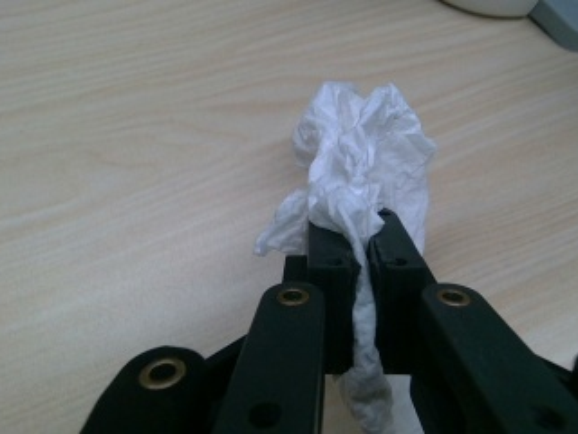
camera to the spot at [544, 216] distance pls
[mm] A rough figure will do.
148 mm

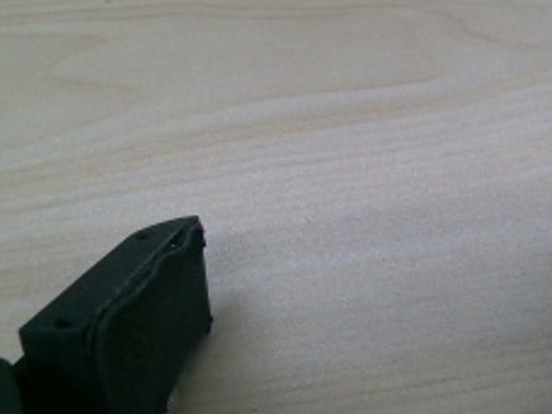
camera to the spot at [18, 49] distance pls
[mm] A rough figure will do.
153 mm

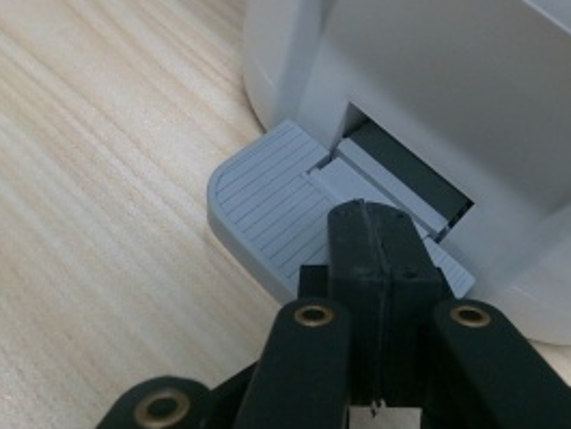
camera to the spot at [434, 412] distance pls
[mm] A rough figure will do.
70 mm

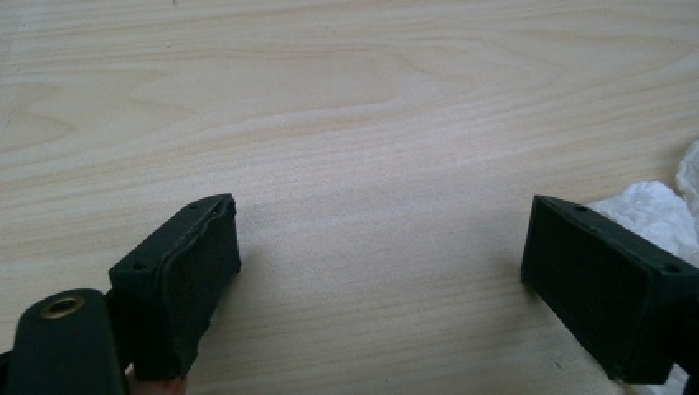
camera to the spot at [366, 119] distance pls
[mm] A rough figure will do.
127 mm

